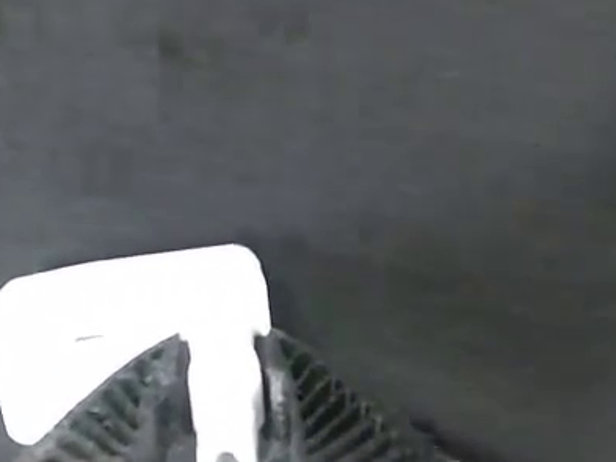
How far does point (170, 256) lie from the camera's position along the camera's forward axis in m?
0.129

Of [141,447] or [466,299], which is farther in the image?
[466,299]

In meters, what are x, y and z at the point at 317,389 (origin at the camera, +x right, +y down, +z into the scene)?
(0.002, 0.025, 0.112)

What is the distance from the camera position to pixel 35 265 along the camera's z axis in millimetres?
129

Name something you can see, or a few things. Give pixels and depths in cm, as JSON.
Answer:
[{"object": "held plug", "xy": [126, 320], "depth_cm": 12.9}]

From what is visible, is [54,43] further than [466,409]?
No

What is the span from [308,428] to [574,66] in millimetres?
71

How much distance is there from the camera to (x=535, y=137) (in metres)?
0.122

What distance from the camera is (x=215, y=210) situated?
0.126 m

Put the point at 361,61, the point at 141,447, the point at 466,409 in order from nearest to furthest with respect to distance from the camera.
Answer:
1. the point at 141,447
2. the point at 361,61
3. the point at 466,409

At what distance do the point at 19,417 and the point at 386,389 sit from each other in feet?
0.230

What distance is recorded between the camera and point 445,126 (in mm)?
121

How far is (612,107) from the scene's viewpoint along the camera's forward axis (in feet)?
0.395

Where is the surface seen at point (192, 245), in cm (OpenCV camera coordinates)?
(-2.1, 0.3, 12.8)

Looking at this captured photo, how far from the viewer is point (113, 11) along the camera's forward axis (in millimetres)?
113

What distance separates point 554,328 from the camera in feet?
0.443

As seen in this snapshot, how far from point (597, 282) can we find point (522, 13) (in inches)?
1.98

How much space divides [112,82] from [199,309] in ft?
0.140
